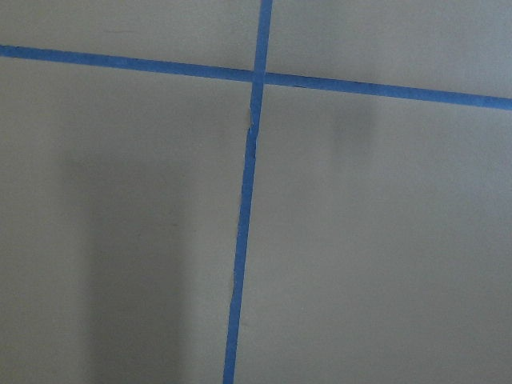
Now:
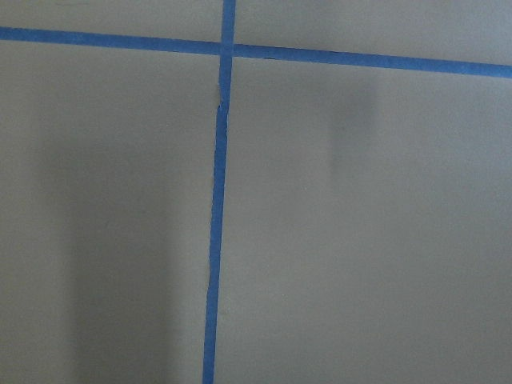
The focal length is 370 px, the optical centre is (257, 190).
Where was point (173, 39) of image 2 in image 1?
[209, 66]
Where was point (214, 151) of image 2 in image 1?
[242, 170]
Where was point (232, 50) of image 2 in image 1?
[264, 78]
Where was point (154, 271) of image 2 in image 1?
[181, 281]
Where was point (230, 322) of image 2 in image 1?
[250, 332]
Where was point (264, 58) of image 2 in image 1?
[293, 86]
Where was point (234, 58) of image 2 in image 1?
[265, 85]
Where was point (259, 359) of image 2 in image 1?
[277, 370]
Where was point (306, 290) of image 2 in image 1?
[324, 304]
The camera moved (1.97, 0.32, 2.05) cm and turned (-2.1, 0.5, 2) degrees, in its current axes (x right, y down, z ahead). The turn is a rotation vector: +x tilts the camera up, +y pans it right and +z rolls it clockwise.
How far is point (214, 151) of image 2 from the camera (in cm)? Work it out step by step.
Same point in image 1: (242, 170)
Lens distortion: small
With the camera's turn undone = (242, 170) rotated by (2.1, -0.5, -2) degrees = (238, 157)
Disparity in x = 238 - 214 = 24 px
Pixels from centre = 238 - 257 = -19 px
Depth = (focal length × move right - pixels from centre × move ahead) / disparity = (370 × 1.97 - (-19) × 2.05) / 24 = (728.9 - (-38.95)) / 24 = 767.85 / 24 = 32.0 cm
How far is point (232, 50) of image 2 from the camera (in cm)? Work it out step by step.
Same point in image 1: (264, 78)
Lens distortion: small
With the camera's turn undone = (264, 78) rotated by (2.1, -0.5, -2) degrees = (257, 63)
Disparity in x = 257 - 232 = 25 px
Pixels from centre = 257 - 257 = 0 px
Depth = (focal length × move right - pixels from centre × move ahead) / disparity = (370 × 1.97 - 0 × 2.05) / 25 = (728.9 - 0) / 25 = 728.9 / 25 = 29.2 cm
